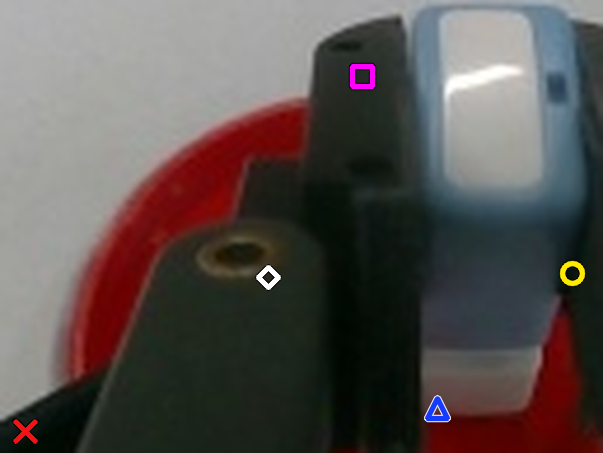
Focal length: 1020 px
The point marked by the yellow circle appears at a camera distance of 0.10 m.
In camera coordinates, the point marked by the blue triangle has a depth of 0.13 m.
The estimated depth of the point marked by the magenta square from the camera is 0.10 m.
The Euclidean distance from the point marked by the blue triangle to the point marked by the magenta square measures 0.05 m.
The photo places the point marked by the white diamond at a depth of 0.08 m.
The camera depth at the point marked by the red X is 0.08 m.
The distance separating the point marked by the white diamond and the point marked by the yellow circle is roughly 0.04 m.
